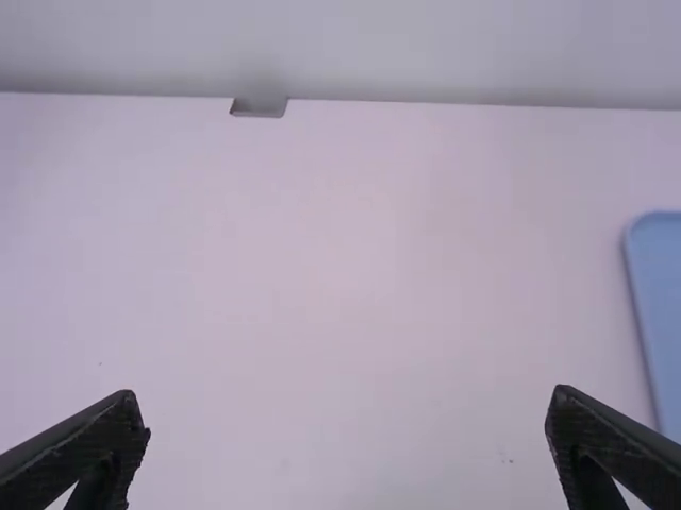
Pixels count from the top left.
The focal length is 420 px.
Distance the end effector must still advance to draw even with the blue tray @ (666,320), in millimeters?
187 mm.

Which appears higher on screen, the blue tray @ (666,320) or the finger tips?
The blue tray @ (666,320).

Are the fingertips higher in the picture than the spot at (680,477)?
Yes.

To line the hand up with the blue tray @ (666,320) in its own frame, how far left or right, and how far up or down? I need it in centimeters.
23.9 cm to the right; 10.1 cm down.

